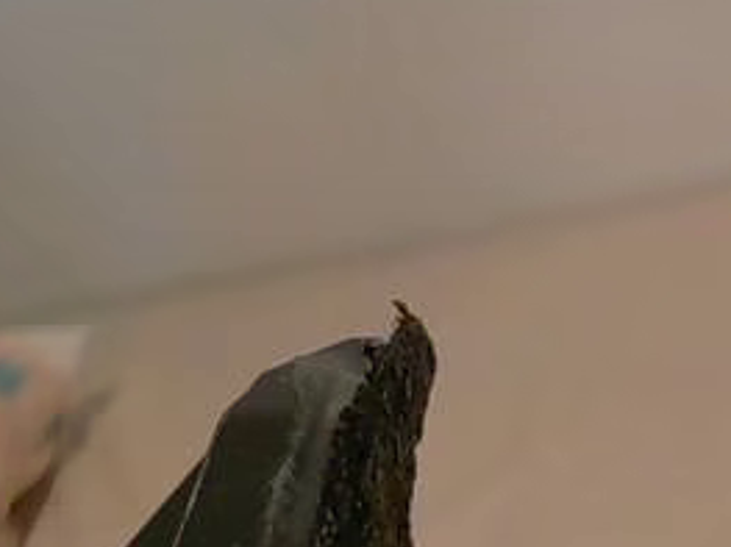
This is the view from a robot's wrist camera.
**depth check: point (623, 359) vs point (412, 379), which is farther**
Point (623, 359).

**Quick one: depth of point (365, 379)?**
8.7 cm.

**Please compute the straight-line distance between point (407, 434) and point (412, 379).**
0.6 cm.

